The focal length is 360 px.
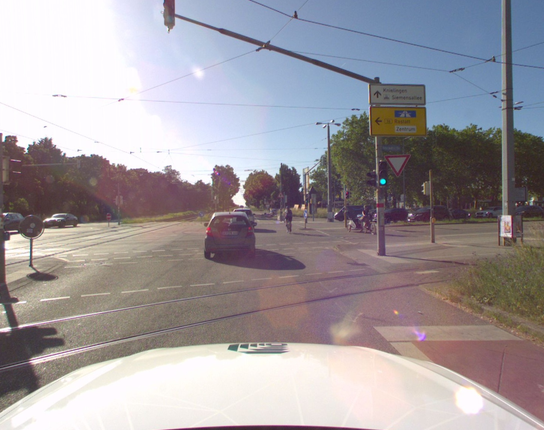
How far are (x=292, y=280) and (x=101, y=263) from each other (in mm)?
6325

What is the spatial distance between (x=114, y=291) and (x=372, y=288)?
16.7 feet

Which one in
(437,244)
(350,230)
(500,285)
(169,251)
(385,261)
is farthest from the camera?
(350,230)

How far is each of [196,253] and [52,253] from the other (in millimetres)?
6039

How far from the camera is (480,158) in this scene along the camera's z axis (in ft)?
206

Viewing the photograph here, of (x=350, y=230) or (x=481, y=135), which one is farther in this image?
(x=481, y=135)

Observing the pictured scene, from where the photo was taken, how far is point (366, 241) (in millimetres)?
17912

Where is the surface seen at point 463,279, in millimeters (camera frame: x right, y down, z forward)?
(3552, 1177, 7023)

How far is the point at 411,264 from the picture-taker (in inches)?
415

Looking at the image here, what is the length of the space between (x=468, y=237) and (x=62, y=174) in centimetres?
7148

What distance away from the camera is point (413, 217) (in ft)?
116

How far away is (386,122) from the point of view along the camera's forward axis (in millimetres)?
12348

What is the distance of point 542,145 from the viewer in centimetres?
7415

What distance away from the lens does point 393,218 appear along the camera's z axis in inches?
1463

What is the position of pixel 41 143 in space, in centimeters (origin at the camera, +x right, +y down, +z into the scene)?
(-4848, -1475, 7334)

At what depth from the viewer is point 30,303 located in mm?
6384

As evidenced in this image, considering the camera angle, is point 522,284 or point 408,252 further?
point 408,252

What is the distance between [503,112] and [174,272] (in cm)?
1451

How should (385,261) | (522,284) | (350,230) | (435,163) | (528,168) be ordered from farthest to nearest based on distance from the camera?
(528,168) → (435,163) → (350,230) → (385,261) → (522,284)

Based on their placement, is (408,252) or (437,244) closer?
(408,252)

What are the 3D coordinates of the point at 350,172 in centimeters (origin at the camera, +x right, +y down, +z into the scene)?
(1241, -684, 5922)

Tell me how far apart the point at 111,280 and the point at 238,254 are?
392cm

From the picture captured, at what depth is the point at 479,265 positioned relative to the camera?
6972 mm
